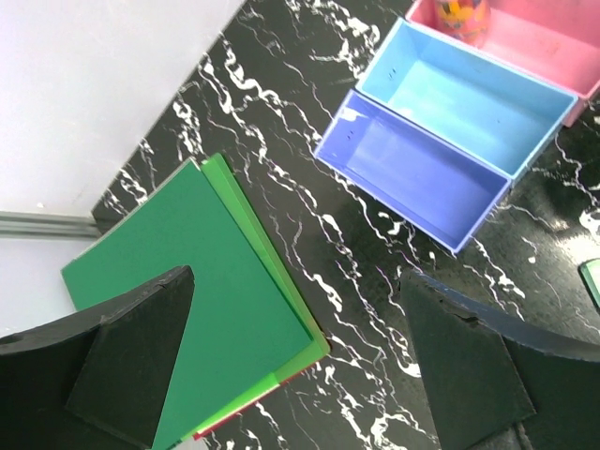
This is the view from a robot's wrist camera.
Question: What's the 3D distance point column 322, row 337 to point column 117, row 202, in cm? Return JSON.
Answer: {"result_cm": 43.6}

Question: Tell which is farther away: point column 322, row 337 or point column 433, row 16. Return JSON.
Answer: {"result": "point column 322, row 337"}

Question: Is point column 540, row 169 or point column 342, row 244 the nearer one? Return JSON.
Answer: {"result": "point column 540, row 169"}

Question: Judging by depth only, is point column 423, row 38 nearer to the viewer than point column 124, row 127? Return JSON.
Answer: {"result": true}

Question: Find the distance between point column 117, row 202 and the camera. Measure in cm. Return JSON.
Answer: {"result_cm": 63.4}

